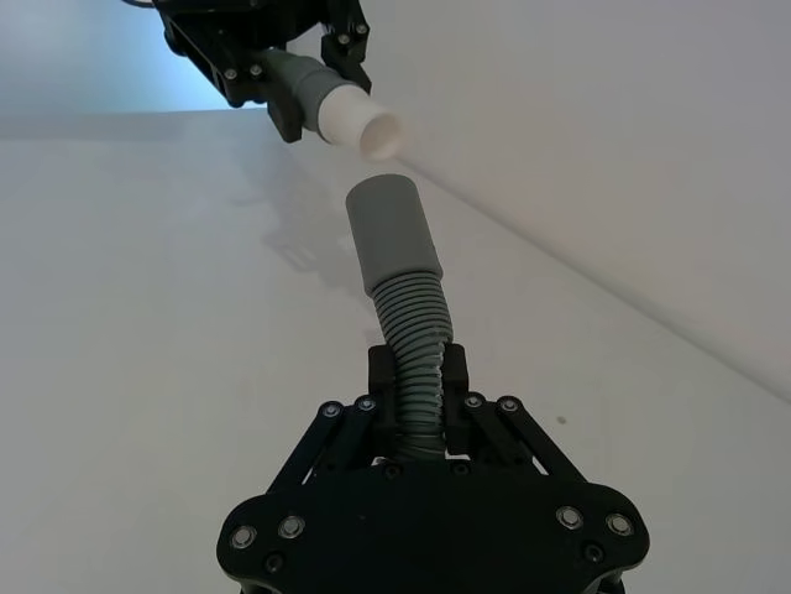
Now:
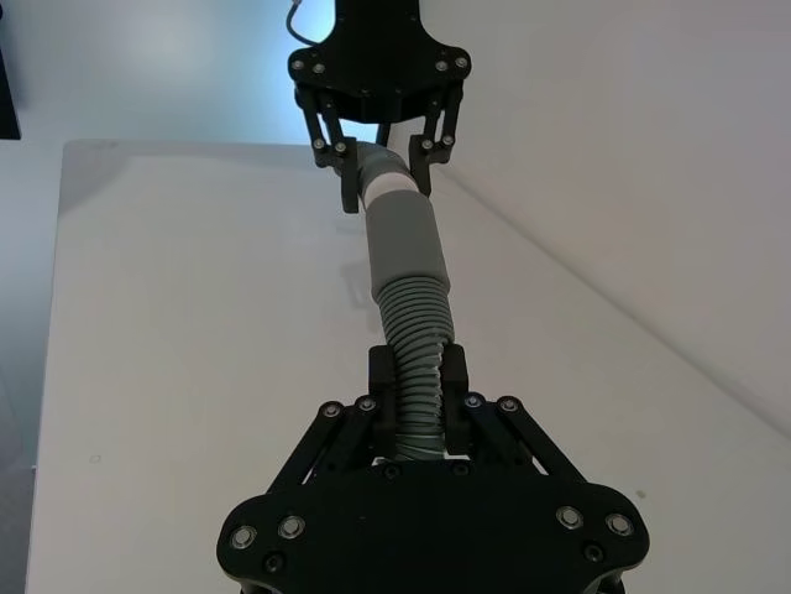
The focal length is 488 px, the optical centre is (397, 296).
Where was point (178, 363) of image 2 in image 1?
[46, 354]
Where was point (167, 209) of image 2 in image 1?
[24, 187]
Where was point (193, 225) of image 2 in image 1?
[58, 202]
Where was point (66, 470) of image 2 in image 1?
out of view
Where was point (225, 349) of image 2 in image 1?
[104, 332]
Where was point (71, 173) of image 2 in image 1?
out of view
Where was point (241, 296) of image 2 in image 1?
[121, 272]
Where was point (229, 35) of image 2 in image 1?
out of view
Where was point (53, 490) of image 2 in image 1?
out of view
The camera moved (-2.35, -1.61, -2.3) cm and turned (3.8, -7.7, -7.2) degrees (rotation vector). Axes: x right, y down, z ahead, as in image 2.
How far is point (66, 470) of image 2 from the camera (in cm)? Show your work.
In image 1: out of view, so can't triangulate
Estimated depth ≈ 26.1 cm
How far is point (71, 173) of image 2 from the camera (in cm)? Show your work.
In image 1: out of view, so can't triangulate
Estimated depth ≈ 56.5 cm
